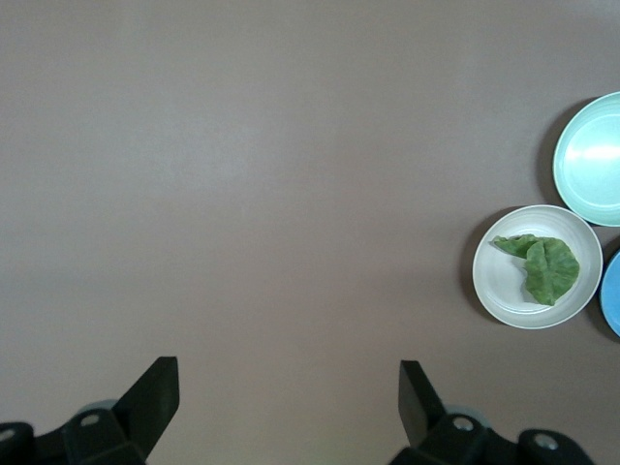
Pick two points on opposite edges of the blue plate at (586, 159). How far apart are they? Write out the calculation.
Physical size ≈ 16.7 cm
Edge pixels: (586, 106), (586, 219)
Size in pixels = 219 − 106 = 113 px
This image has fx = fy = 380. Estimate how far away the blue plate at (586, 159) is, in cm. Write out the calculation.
Depth = focal length × physical size ÷ size in pixels = 380 × 16.7 ÷ 113 = 56.2 cm
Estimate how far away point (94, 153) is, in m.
0.609
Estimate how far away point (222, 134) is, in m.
0.596
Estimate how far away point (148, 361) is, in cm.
65.9
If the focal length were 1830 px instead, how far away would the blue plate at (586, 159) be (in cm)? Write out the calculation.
Depth = focal length × physical size ÷ size in pixels = 1830 × 16.7 ÷ 113 = 270.5 cm
